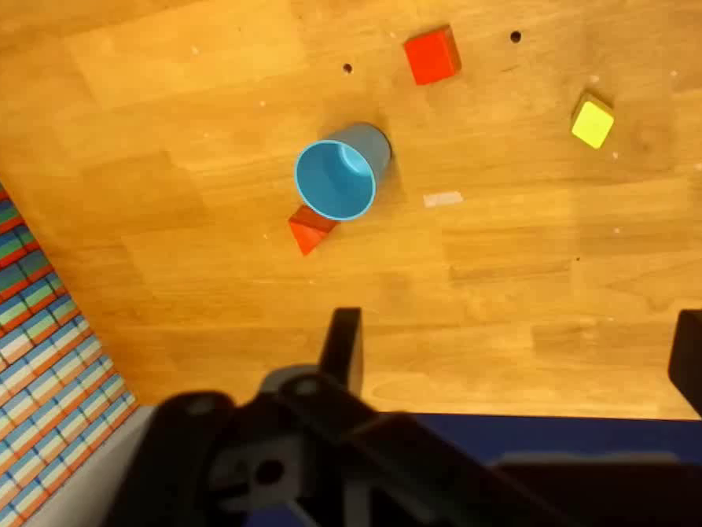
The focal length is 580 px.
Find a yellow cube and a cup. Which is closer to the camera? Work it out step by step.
Yellow cube: at (593, 119), depth ≈ 47.7 cm
Cup: at (341, 163), depth ≈ 58.4 cm
Depths: 47.7 < 58.4
Answer: yellow cube
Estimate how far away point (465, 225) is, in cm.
59.5
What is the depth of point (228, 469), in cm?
10.3
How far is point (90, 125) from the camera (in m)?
0.658
